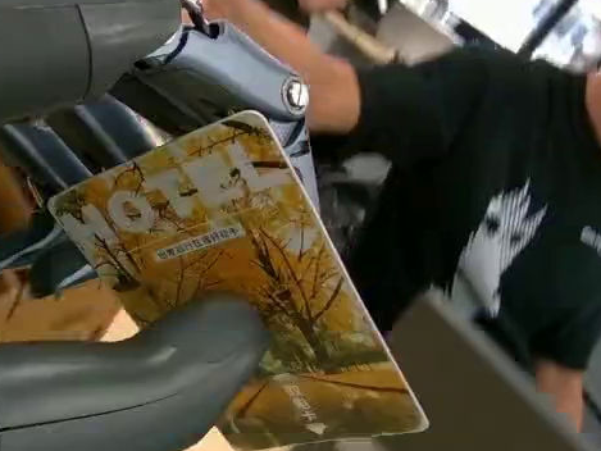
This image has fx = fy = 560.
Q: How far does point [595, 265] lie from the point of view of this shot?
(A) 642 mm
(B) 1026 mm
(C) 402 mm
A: (A) 642 mm
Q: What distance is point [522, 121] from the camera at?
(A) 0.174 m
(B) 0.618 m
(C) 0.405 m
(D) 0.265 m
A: (B) 0.618 m
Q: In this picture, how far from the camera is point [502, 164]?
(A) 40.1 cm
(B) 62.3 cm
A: (B) 62.3 cm
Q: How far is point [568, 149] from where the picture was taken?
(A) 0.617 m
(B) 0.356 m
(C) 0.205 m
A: (A) 0.617 m
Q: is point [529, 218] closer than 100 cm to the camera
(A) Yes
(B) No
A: (A) Yes
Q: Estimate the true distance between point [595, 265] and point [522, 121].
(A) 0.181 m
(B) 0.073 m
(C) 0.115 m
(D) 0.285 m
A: (A) 0.181 m
